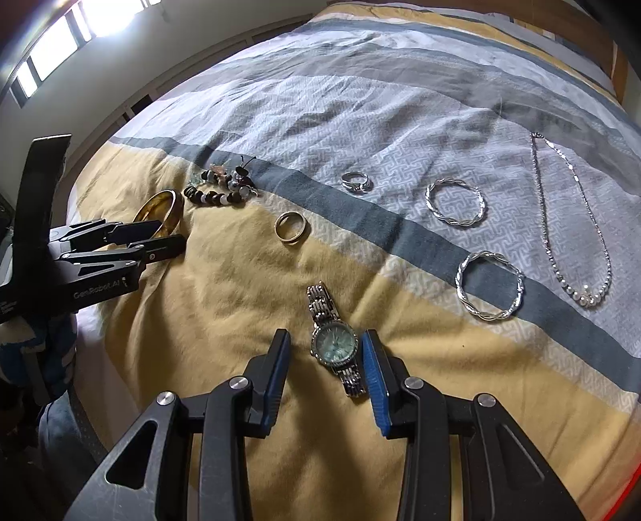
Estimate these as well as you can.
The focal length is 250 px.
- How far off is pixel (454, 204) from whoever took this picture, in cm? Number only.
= 13.3
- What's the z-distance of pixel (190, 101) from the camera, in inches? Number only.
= 14.4
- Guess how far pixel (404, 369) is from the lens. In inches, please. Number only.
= 3.4
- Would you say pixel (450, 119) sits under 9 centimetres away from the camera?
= Nope.
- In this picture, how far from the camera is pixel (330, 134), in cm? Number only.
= 18.2
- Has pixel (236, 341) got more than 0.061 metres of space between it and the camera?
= Yep.
